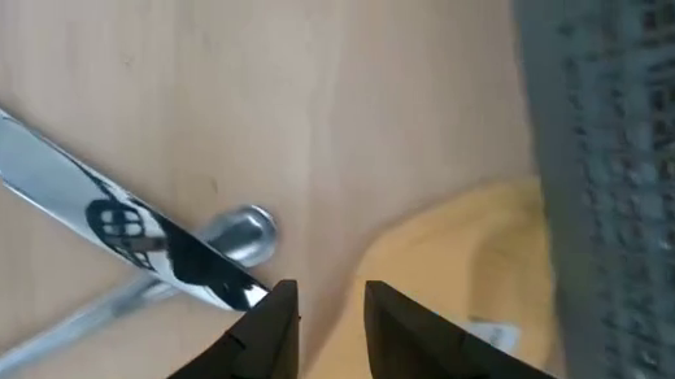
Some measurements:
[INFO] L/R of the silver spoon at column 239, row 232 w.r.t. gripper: left
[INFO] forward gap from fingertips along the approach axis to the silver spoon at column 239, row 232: 0.047 m
